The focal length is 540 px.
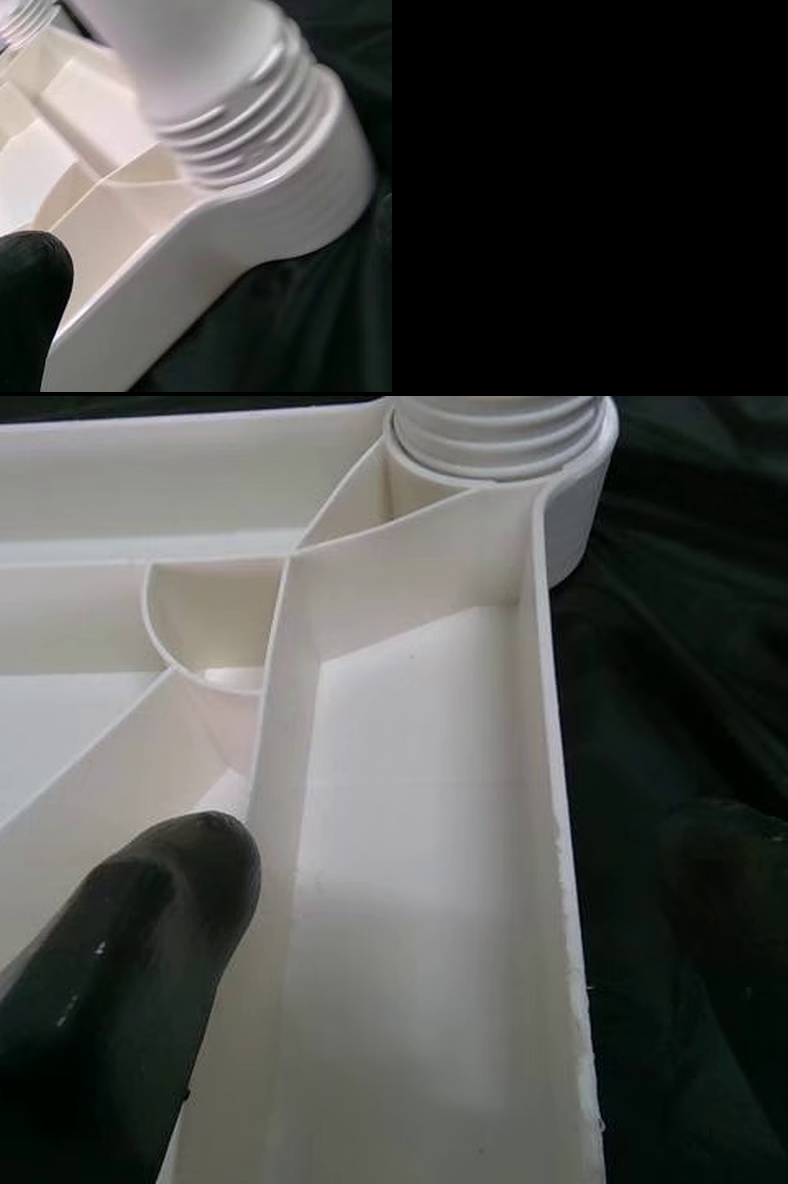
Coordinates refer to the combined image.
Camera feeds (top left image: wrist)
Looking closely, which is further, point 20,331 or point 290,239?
point 290,239

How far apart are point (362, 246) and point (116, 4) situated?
0.107 meters

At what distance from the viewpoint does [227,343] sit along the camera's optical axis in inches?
6.90

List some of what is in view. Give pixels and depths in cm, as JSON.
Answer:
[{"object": "socket", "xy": [286, 187], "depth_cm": 15.7}]

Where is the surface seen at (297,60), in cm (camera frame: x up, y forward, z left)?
(3.7, 14.9, -2.8)

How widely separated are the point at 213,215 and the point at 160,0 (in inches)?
2.49

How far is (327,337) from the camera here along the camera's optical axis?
6.26 inches

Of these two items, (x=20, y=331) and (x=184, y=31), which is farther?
(x=184, y=31)

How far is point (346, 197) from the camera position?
0.558 ft

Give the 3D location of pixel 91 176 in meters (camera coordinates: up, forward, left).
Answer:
(0.009, 0.241, 0.047)

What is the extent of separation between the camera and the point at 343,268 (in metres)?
0.174

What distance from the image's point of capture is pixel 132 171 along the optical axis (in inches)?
8.43

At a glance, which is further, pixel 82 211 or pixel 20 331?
pixel 82 211

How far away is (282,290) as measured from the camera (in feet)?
0.587

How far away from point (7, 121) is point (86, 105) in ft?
0.243

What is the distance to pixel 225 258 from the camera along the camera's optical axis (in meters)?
0.177

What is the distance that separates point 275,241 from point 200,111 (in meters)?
0.053

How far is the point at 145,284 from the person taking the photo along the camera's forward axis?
6.50 inches
